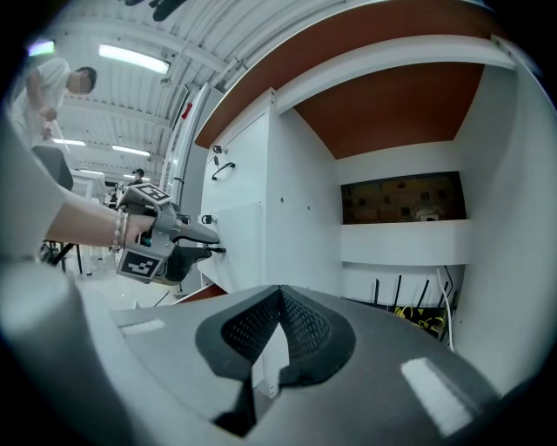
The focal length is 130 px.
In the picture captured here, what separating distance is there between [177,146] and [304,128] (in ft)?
3.255

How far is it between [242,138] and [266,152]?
0.373 ft

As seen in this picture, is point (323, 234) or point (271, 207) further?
point (323, 234)

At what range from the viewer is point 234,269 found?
240 mm

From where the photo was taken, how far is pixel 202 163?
27.44 inches

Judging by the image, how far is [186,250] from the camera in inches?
8.67

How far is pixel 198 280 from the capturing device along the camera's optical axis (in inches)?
25.52

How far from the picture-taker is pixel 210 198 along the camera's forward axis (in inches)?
13.80

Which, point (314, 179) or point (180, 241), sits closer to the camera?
point (314, 179)

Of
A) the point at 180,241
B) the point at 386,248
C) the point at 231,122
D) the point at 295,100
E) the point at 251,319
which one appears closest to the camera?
the point at 251,319

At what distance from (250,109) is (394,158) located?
51.3 centimetres

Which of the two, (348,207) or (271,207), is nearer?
(271,207)

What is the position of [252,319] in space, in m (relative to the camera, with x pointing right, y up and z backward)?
(-0.018, -0.063, -0.071)

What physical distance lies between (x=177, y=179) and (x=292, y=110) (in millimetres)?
667

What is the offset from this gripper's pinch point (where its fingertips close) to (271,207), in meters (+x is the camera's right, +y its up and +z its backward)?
(-0.008, 0.071, -0.099)

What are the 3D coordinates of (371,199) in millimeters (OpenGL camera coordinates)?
(416, 95, -541)

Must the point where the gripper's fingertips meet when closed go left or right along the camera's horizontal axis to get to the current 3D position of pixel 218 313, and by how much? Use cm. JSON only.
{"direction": "left", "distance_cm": 2.8}

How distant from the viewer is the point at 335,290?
445mm

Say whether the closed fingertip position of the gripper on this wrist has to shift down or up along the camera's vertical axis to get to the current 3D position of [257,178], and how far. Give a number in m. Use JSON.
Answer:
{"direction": "up", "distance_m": 0.123}

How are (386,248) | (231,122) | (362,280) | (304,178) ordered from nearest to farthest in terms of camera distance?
(304,178) < (231,122) < (386,248) < (362,280)

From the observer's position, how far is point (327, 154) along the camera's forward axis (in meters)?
0.445

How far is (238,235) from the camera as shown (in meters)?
0.236

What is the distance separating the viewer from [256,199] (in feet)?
0.691

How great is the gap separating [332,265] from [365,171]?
38.2cm

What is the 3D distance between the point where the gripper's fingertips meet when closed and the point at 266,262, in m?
0.086

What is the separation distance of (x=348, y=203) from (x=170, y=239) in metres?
0.678

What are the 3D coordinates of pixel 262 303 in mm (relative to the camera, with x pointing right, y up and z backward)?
(-13, -57, -80)
